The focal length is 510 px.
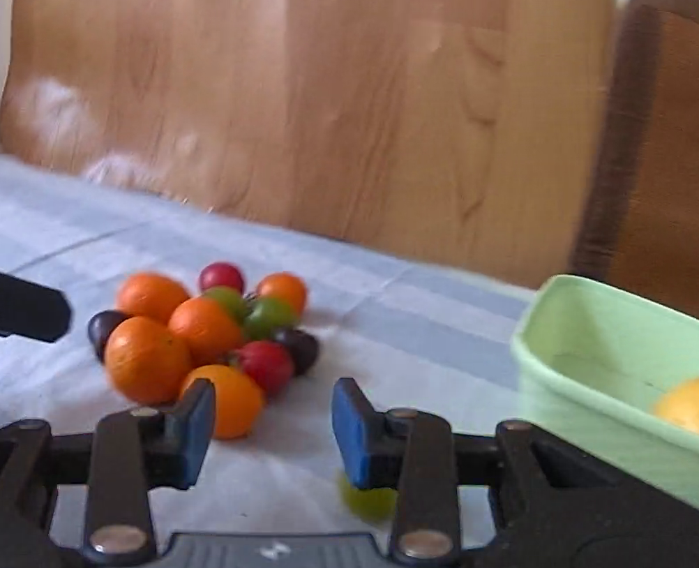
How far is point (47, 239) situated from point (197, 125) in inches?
8.94

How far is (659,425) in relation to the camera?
0.558ft

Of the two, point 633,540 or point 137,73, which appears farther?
point 137,73

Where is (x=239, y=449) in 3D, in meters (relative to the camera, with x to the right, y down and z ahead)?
(-0.043, 0.068, 0.202)

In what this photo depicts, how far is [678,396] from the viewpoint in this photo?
20.5cm

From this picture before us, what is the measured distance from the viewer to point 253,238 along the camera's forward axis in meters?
0.463

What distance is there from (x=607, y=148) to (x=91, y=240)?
42.6 centimetres

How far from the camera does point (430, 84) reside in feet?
1.417

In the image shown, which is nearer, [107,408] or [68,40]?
[107,408]

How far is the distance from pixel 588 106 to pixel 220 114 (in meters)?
0.359

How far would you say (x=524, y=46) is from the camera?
39.1cm

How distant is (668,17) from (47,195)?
599 millimetres

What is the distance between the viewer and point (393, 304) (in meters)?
0.376

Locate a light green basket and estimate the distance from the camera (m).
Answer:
(612,378), 0.313 m

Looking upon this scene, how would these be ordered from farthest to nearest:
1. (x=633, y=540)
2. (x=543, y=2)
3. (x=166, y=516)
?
(x=543, y=2)
(x=166, y=516)
(x=633, y=540)

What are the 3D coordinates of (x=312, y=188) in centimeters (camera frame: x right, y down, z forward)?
(-3.5, -9.3, 49.9)

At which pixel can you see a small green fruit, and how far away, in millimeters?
(367, 502), 181 millimeters

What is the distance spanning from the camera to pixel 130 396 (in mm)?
204

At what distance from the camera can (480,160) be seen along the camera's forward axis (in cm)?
43.9
